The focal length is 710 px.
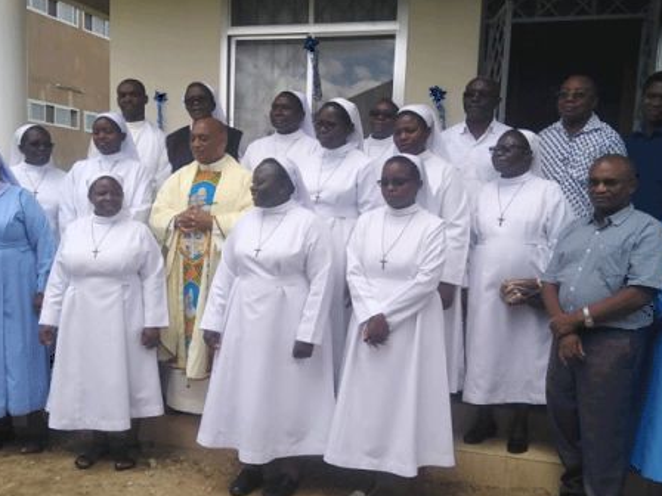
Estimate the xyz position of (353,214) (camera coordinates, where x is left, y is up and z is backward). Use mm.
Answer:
(-152, 222, -4748)

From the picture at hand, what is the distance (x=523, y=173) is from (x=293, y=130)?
168 cm

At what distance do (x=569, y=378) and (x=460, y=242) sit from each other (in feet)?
3.22

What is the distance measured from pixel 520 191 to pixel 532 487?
179 cm

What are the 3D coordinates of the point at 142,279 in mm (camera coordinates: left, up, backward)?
(1216, -205, -4539)

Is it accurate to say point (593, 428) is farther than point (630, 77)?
No

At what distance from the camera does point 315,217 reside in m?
4.09

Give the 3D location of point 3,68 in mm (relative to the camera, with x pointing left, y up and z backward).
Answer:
(3051, 1673, -6571)

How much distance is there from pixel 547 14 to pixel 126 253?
16.4 ft

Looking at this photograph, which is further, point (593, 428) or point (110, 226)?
point (110, 226)

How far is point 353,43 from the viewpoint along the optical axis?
25.3 ft

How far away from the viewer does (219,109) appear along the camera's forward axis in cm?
519

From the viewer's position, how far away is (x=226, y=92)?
811 centimetres

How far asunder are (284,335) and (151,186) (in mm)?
1727

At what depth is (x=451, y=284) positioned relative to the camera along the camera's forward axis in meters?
4.12

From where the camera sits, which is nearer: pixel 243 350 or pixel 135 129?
pixel 243 350

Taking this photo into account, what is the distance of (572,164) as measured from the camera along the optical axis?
4.40 meters

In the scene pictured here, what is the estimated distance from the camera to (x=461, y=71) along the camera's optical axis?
7240 millimetres

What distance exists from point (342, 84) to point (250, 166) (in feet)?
9.77

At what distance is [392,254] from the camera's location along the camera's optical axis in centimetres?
384

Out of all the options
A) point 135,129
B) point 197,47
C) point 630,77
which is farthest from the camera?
point 630,77

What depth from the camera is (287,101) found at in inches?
196

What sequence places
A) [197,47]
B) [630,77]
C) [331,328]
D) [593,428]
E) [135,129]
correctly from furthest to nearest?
[630,77]
[197,47]
[135,129]
[331,328]
[593,428]
